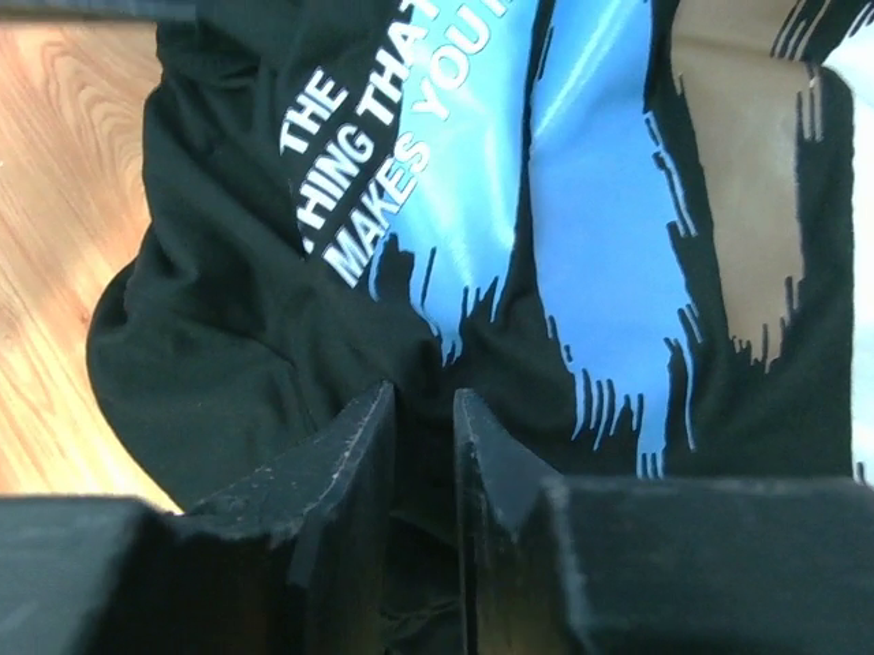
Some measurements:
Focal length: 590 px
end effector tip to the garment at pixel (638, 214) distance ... 3 inches
